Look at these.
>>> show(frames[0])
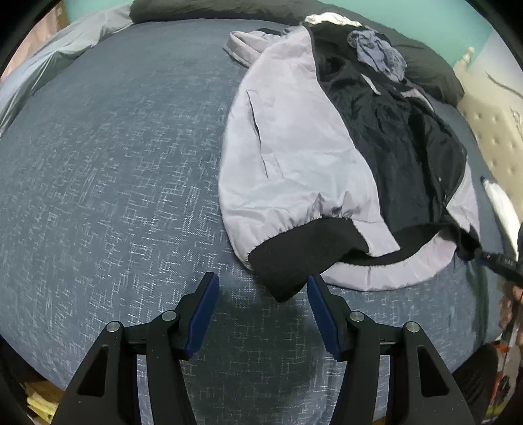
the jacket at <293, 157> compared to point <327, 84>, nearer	jacket at <293, 157>
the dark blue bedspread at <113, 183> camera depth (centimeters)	18.6
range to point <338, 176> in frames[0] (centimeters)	21.4
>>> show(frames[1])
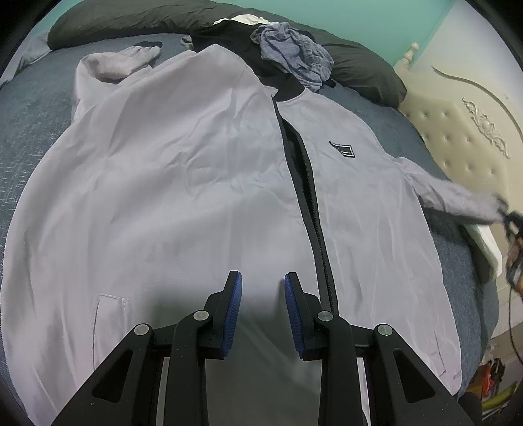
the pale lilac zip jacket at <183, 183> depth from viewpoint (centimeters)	14.7
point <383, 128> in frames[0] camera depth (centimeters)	32.4
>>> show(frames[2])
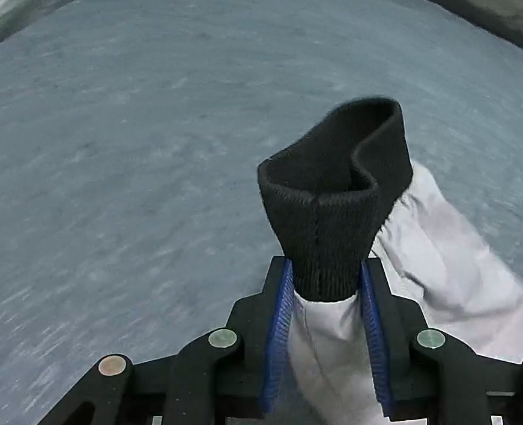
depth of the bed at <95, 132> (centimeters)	36.2
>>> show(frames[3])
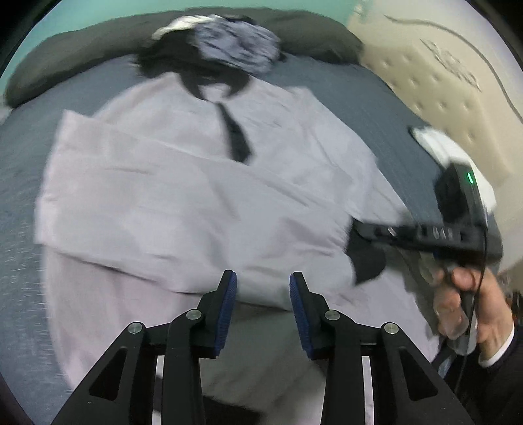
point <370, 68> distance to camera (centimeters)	74.7
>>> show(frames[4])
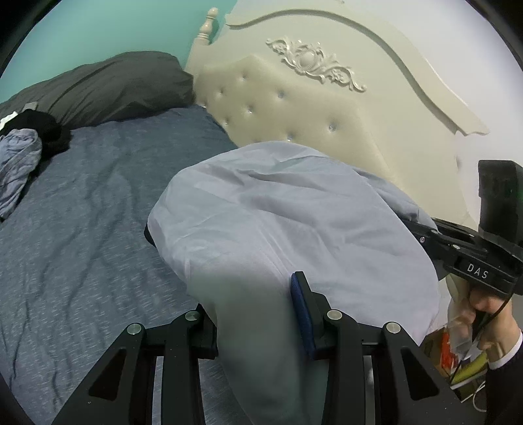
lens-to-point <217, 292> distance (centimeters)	8.9
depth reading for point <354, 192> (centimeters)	15.2
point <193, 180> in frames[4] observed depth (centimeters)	19.1
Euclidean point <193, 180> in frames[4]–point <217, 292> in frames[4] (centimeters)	13.4
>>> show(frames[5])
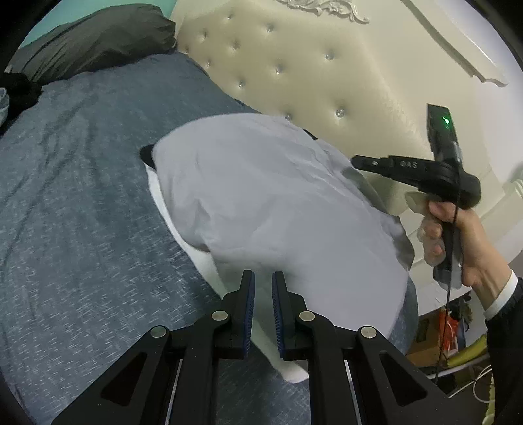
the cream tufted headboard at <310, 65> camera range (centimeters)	37.0
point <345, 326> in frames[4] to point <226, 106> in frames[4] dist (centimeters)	86.2
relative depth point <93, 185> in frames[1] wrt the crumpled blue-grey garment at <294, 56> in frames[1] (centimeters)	-28.9
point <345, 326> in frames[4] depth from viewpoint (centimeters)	7.2
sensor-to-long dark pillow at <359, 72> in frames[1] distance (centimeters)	68.9
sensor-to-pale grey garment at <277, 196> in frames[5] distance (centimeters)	19.7
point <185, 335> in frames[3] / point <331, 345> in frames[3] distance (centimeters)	5.5
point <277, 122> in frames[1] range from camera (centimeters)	24.5
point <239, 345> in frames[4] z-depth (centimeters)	7.9
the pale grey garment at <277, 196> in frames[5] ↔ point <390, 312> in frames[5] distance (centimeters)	16.8
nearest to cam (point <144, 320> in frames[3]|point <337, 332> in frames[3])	point <337, 332> in frames[3]
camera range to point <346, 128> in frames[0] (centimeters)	26.8
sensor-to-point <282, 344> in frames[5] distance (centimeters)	6.5
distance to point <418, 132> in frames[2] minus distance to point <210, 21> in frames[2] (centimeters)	-6.9
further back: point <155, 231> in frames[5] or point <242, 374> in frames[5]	point <155, 231> in frames[5]
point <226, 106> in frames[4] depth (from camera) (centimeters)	73.2
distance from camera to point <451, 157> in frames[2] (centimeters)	40.7
